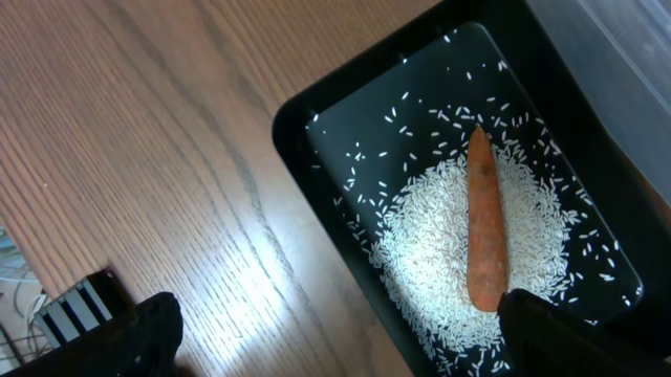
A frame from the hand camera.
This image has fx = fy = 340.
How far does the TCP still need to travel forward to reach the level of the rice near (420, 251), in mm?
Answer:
roughly 141 mm
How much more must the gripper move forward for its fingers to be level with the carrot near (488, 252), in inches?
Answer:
roughly 4.7 in
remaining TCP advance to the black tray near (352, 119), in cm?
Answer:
roughly 18.7 cm
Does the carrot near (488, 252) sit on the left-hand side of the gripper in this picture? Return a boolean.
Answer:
false
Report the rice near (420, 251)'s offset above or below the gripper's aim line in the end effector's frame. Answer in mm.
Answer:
85 mm down
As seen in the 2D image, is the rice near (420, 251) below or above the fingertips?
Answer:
above
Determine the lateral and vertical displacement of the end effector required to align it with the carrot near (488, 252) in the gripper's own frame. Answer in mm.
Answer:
103 mm to the right and 69 mm down
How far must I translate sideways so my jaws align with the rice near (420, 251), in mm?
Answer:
63 mm to the right
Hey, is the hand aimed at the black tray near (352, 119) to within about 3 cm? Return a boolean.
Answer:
true
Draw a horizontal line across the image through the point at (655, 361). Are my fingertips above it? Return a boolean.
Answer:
true
